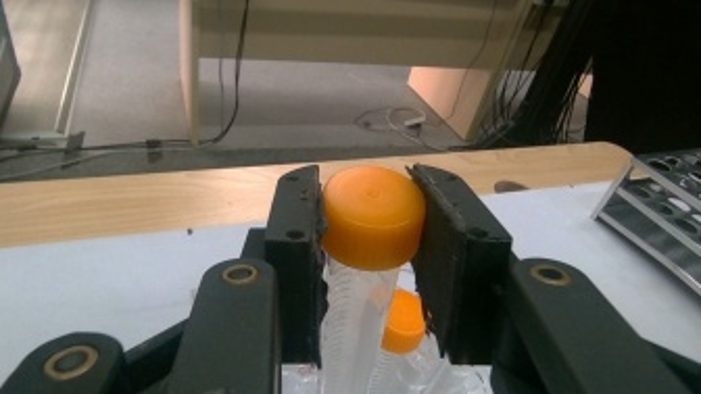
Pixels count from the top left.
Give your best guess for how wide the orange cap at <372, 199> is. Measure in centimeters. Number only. 2.0
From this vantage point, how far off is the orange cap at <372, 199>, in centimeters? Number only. 10.0
